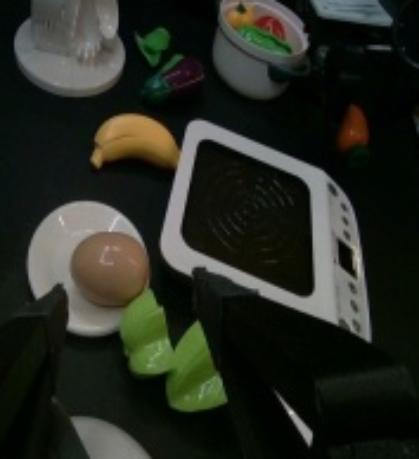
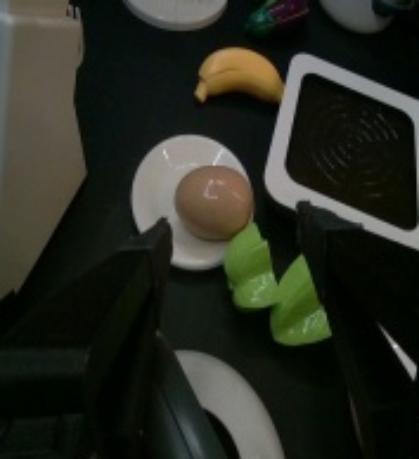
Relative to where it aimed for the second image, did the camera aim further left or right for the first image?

right

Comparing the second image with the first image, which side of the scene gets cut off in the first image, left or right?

left

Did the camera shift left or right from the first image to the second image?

left

